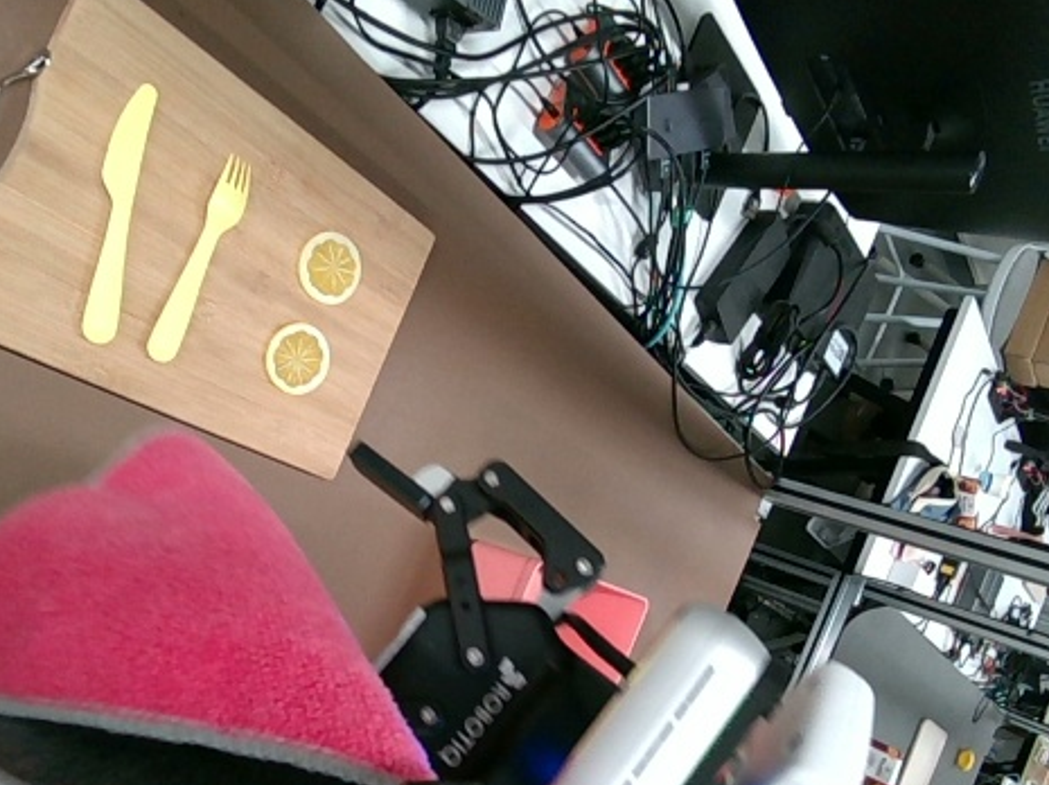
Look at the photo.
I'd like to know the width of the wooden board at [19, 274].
Around 13.2 in across.
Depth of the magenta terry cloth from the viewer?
Maybe 8.0 in.
